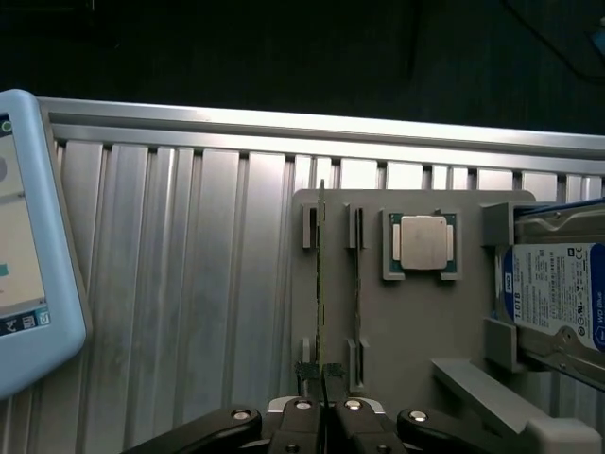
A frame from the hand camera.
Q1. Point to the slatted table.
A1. [190, 285]

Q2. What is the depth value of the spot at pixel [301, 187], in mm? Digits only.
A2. 321

